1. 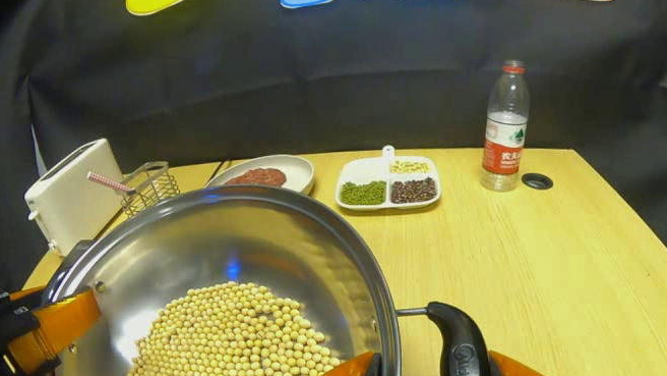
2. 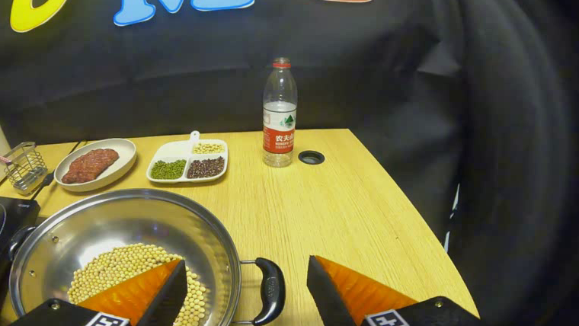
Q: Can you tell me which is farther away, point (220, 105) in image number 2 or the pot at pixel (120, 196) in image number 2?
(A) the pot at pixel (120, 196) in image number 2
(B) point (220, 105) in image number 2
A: (B)
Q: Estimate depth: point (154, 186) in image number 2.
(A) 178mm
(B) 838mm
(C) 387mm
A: (C)
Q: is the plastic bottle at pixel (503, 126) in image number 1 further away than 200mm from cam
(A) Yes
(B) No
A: (A)
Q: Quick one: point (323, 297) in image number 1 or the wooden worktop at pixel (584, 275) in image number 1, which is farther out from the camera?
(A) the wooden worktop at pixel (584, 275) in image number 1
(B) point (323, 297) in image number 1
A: (A)
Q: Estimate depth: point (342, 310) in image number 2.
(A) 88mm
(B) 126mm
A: (A)
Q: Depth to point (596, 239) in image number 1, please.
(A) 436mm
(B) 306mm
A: (B)
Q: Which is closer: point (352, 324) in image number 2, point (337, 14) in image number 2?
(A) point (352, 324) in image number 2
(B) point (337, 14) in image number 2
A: (A)
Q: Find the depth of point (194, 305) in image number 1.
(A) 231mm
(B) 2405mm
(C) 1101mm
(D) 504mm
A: (A)
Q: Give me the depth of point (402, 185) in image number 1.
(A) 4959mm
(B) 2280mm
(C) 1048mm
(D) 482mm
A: (D)
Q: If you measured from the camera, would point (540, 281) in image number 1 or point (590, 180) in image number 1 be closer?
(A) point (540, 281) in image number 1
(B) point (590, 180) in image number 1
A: (A)
